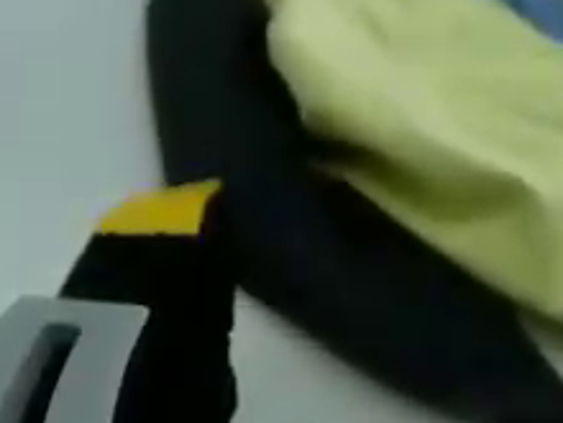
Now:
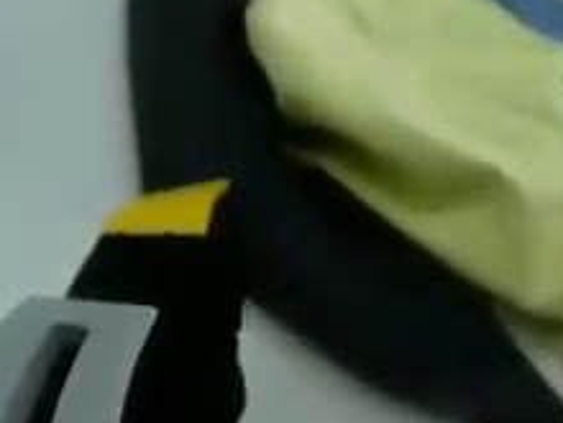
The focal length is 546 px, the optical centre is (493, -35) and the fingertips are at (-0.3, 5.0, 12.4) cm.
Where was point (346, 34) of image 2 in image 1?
[364, 45]
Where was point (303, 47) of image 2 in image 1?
[322, 59]
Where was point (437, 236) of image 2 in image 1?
[458, 244]
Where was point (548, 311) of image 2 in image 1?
out of view
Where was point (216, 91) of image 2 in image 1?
[233, 104]
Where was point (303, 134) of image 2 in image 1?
[326, 148]
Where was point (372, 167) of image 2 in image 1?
[393, 179]
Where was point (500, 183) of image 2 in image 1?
[520, 192]
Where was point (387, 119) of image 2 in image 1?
[409, 130]
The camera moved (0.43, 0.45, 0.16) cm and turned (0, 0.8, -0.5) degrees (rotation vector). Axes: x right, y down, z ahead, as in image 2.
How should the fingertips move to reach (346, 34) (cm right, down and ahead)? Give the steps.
Match in image 1: (364, 45)
Lens distortion: too large to triangulate
Depth ≈ 25.6 cm
Right of the camera ≈ -7.1 cm
Down from the camera ≈ 3.3 cm
Offset = (right, down, depth) - fingertips = (-7.1, 3.3, 25.6) - (-0.3, 5.0, 12.4) = (-6.8, -1.7, 13.2) cm
If I closed now, would that point be between the fingertips? no
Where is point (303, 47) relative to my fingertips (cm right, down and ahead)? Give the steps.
Match in image 1: (322, 59)
Lens distortion: small
Corrected for the turn = (322, 59) rotated by (0, -0.8, 0.5) degrees = (313, 58)
Shift in y = 58 - 47 = 11 px
Pixels from centre = 58 - (-35) = 93 px
Depth = (focal length * move down - pixels from centre * move ahead) / shift = (546 * 0.45 - 93 * 0.16) / 11 = (245.7 - 14.88) / 11 = 230.82 / 11 = 21.0 cm
Right of the camera ≈ -7.7 cm
Down from the camera ≈ 3.3 cm
Offset = (right, down, depth) - fingertips = (-7.7, 3.3, 21.0) - (-0.3, 5.0, 12.4) = (-7.4, -1.7, 8.6) cm
If I closed now, would that point be between the fingertips? no
